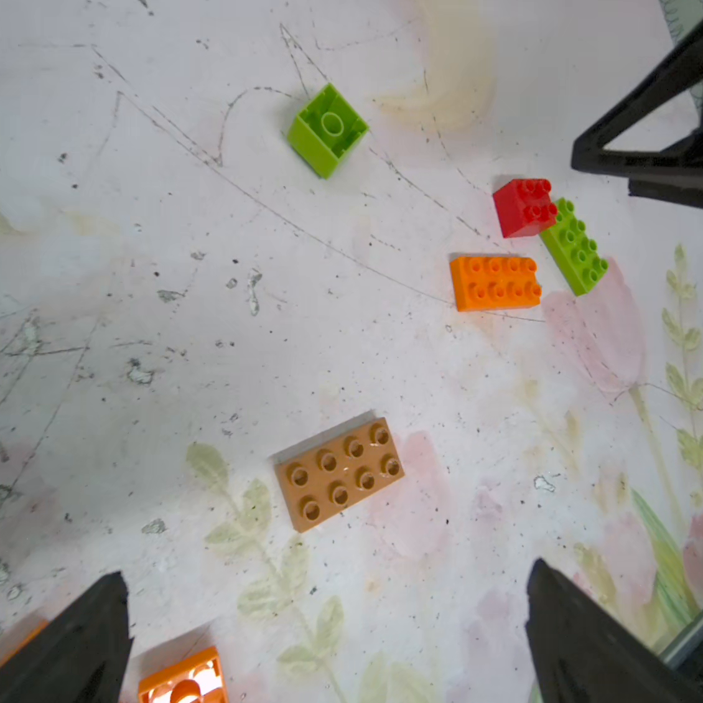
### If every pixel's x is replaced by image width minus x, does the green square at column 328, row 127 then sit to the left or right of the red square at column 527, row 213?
Right.

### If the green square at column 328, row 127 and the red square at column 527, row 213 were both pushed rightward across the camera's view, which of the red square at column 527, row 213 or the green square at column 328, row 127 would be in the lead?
The red square.

